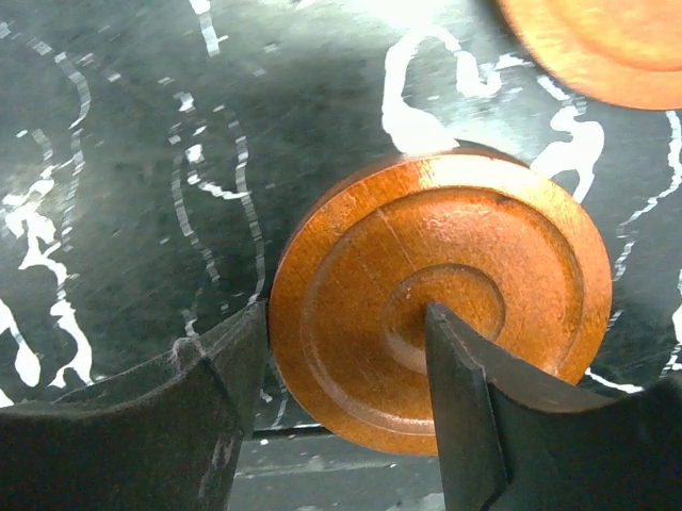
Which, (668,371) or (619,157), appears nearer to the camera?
(619,157)

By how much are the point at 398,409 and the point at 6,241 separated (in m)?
0.13

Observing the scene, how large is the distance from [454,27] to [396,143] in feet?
0.11

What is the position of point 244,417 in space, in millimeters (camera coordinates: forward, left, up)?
(117, 24, -41)

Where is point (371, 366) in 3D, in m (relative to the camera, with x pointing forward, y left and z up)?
(0.151, -0.010, -0.037)

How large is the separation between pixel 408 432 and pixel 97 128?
135mm

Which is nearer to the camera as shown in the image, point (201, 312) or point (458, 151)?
point (458, 151)

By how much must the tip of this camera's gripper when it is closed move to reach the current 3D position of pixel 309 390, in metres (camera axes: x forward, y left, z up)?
(0.004, 0.011, -0.025)

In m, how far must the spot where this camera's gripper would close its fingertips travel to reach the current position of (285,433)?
0.06

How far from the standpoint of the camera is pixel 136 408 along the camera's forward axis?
6.7 cm

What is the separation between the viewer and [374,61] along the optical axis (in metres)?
0.12

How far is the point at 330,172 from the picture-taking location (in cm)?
13.6

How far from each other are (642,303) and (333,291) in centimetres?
11.0

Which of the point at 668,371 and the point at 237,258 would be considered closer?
the point at 237,258

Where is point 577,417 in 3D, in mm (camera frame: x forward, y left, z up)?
(43, -23, -16)

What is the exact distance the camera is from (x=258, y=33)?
0.12 m

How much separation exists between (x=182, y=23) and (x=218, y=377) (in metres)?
0.09

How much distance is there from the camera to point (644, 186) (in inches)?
5.46

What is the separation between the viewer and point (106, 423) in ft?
0.18

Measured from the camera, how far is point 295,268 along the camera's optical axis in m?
0.14

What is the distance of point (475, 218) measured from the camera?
0.430 ft

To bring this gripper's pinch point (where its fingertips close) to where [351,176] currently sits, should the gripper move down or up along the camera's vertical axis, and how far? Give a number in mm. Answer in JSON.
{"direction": "up", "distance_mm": 42}

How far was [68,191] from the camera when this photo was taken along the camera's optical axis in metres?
0.14

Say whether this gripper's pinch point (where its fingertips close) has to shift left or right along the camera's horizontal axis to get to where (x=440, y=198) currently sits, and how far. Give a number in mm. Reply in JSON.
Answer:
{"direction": "right", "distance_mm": 27}

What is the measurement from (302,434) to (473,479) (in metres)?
0.11
